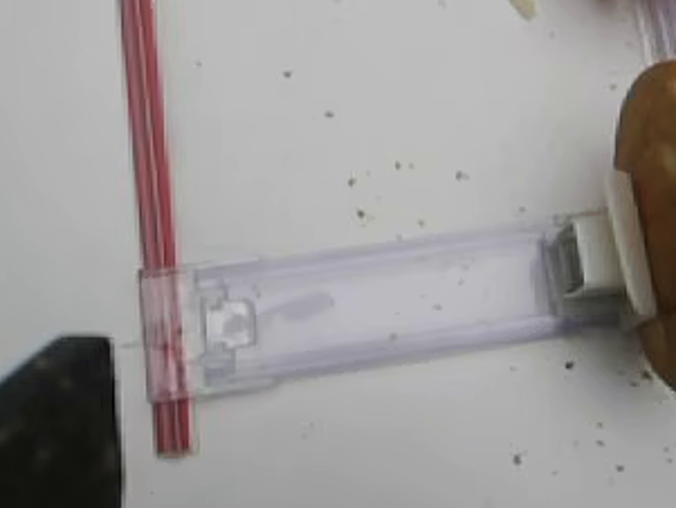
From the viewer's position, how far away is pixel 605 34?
0.34m

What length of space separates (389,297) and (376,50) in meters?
0.08

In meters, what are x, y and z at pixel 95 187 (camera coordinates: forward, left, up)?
(0.343, 0.074, 0.021)

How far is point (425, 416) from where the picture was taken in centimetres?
32.9

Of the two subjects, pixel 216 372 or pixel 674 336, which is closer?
pixel 674 336

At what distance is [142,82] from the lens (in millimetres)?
347

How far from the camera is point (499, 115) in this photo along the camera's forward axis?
0.34 m

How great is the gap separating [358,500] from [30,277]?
0.386 ft

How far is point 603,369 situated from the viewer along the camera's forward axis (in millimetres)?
329

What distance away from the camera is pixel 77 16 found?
35.1 cm

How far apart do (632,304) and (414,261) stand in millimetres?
76

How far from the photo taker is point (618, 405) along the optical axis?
12.90 inches

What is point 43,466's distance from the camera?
0.335ft

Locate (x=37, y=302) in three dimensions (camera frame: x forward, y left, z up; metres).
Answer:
(0.338, 0.089, -0.014)

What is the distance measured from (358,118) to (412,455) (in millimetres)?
103

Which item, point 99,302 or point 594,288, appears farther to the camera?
point 99,302

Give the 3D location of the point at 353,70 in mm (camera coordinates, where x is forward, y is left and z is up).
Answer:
(346, -5, 58)

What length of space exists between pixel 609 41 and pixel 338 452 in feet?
0.50

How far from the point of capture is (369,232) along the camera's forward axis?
1.108 feet

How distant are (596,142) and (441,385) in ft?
0.29

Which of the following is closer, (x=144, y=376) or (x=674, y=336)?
(x=674, y=336)
